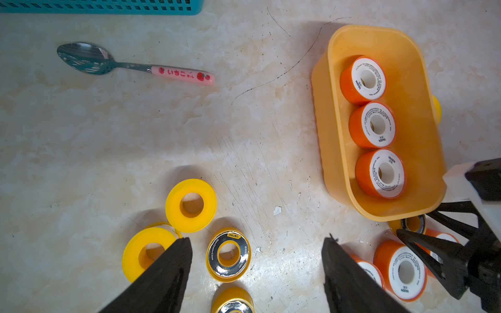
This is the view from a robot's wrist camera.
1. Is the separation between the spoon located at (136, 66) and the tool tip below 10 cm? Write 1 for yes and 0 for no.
0
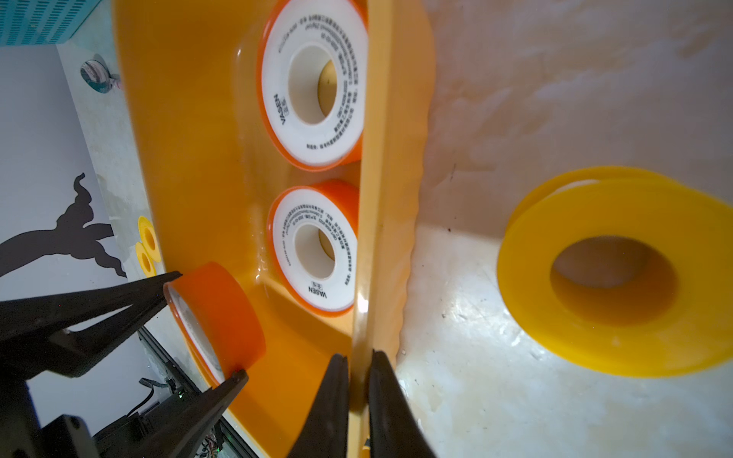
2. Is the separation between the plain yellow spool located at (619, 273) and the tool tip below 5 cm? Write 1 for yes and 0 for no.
0
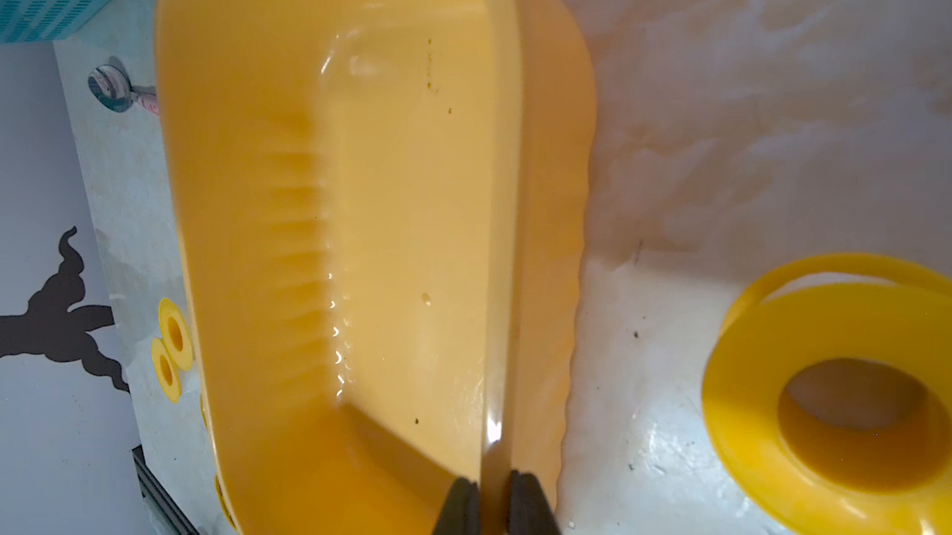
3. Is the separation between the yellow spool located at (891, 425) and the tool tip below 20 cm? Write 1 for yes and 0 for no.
1
